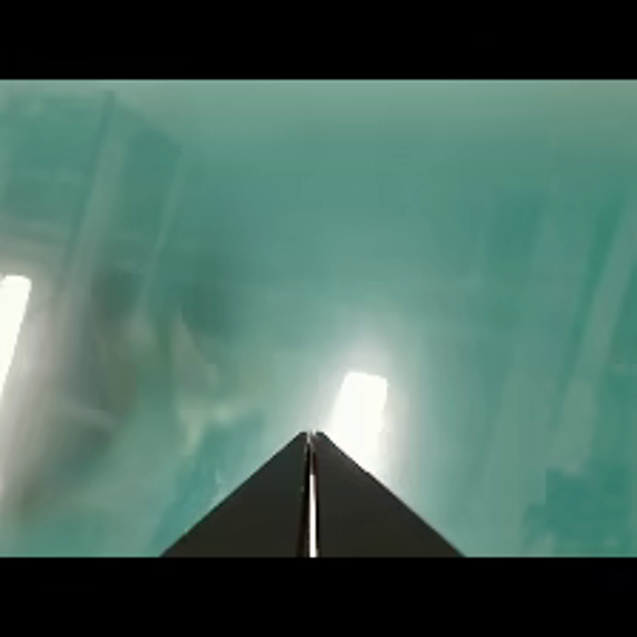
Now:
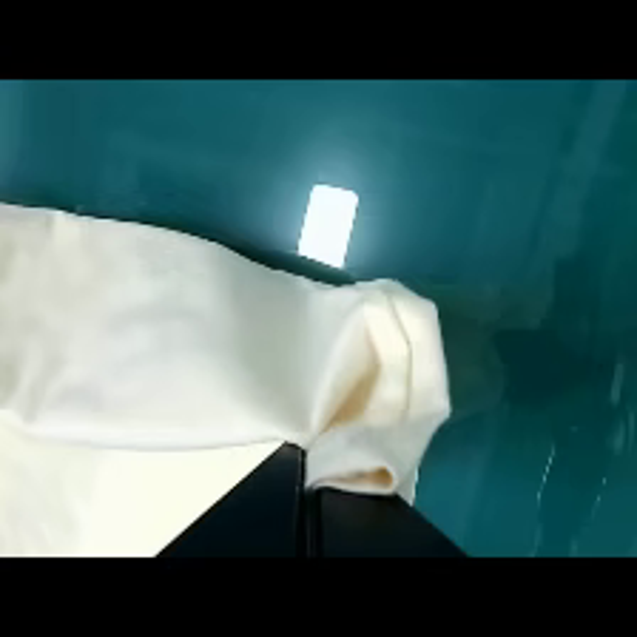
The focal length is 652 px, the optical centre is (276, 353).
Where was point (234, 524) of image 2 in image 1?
on the gripper
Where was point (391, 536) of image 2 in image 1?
on the gripper
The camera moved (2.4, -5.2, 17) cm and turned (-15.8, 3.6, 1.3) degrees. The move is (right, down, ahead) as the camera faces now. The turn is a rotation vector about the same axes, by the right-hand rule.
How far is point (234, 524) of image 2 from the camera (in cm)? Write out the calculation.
Match in image 1: it moves with the camera, so can't triangulate
Estimated depth ≈ 11.4 cm
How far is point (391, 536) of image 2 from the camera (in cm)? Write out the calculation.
Match in image 1: it moves with the camera, so can't triangulate
Estimated depth ≈ 11.2 cm
